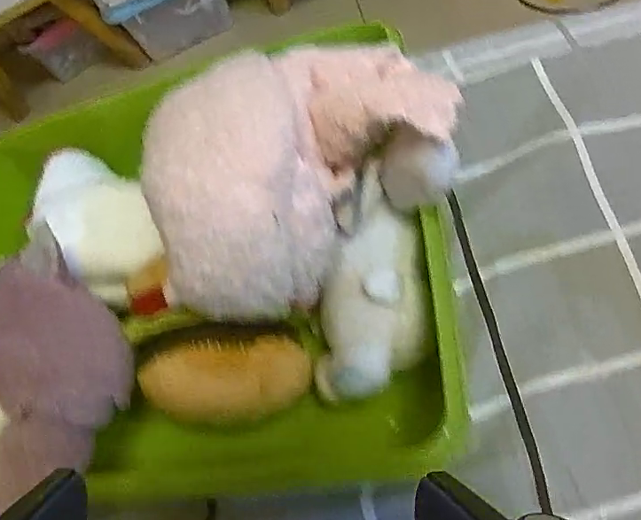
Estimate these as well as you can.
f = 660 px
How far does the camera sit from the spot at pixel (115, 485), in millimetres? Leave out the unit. 224
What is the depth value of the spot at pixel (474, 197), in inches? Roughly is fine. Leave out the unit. 12
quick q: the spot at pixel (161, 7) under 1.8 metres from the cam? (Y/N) Y
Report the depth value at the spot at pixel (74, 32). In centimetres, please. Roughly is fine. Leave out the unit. 92
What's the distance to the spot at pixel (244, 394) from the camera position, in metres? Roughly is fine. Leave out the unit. 0.24
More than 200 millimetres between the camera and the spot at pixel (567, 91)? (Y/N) Y
